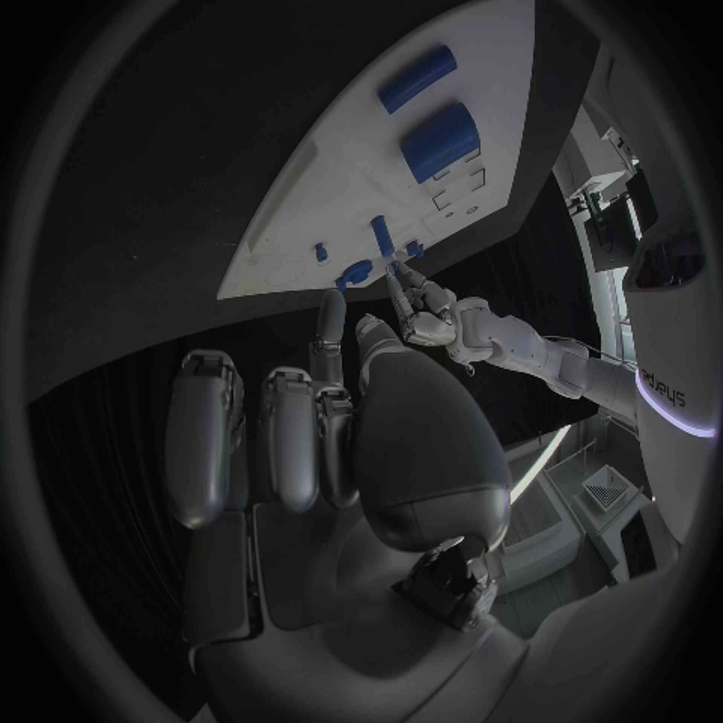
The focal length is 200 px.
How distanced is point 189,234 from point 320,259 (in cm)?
13.4

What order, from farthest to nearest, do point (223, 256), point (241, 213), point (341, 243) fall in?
point (341, 243)
point (223, 256)
point (241, 213)

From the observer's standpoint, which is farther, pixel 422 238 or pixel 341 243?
pixel 422 238

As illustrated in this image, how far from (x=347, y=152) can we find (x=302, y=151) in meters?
0.035

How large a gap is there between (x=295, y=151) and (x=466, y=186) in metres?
0.187

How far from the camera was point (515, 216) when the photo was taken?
384 mm

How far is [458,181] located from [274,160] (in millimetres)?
185

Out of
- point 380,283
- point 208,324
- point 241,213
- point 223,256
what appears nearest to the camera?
point 241,213

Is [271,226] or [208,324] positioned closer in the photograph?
[271,226]

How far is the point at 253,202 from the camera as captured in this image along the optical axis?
13.8 centimetres

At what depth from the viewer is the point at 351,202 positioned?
166mm

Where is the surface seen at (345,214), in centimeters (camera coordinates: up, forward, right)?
(11.4, 18.0, -1.0)

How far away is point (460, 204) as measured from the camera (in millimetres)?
244

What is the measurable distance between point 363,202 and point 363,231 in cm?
5.0

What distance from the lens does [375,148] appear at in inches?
4.99

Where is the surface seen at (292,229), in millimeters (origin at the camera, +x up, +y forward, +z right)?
(95, 166, -58)

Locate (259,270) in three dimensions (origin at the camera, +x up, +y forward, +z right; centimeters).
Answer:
(8.9, 22.7, -12.0)

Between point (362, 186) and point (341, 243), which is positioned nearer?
point (362, 186)

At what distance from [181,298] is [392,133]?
26.4cm

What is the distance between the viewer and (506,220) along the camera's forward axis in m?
0.400

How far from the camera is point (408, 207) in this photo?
0.750 feet

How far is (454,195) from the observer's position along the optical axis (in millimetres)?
193

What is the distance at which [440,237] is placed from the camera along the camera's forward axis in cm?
36.0
